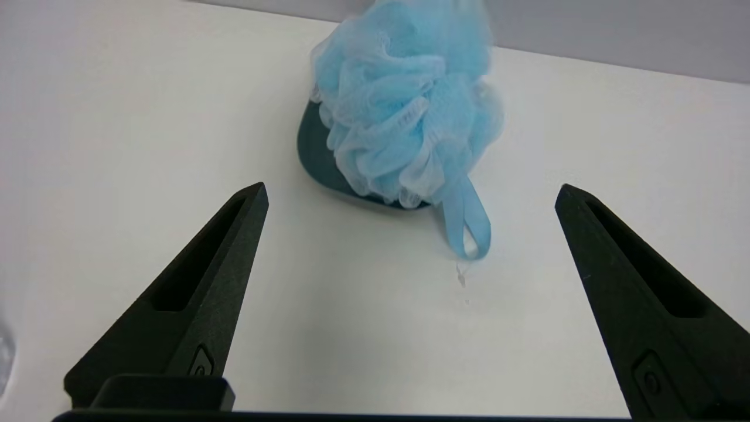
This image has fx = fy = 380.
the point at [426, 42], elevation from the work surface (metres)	0.122
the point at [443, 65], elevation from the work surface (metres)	0.117
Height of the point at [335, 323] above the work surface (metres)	0.000
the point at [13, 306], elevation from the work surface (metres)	0.000
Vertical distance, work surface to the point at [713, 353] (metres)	0.234
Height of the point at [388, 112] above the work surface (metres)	0.110
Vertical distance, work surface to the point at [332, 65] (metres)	0.101
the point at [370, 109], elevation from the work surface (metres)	0.110
